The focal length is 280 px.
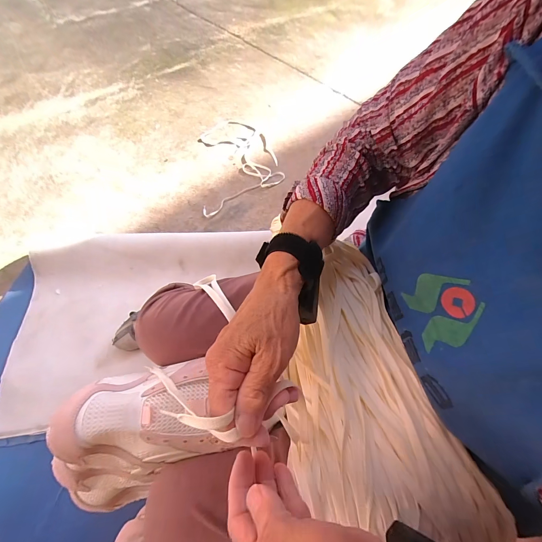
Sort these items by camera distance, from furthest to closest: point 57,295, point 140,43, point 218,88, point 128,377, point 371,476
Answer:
1. point 140,43
2. point 218,88
3. point 57,295
4. point 128,377
5. point 371,476

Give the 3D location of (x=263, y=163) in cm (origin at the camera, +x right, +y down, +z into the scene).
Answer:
(-2.8, -43.6, 112.9)

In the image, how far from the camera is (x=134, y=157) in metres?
1.218

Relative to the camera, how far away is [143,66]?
1842 millimetres

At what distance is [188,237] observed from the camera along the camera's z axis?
86.5cm

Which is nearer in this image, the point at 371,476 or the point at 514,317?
the point at 514,317

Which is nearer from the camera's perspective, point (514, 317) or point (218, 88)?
point (514, 317)

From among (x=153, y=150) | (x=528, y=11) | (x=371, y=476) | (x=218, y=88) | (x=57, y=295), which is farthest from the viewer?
(x=218, y=88)

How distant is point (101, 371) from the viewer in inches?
28.30

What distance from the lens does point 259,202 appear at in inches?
39.75

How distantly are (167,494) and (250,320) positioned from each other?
20.6 centimetres

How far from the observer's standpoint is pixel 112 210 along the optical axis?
41.21 inches

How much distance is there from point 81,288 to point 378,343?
86.7cm

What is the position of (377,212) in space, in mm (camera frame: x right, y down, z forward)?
(137, -76, 358)

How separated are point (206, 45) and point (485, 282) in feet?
8.149

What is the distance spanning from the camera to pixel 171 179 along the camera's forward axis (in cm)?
112.4

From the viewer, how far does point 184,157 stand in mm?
1207

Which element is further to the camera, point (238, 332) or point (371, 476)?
point (371, 476)

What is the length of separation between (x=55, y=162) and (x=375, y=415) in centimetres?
155.1

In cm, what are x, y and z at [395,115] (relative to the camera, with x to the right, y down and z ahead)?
(11.4, -14.1, 25.3)

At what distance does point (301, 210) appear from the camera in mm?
260

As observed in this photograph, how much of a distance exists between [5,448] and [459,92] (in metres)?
0.993

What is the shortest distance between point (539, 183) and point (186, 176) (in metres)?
1.124
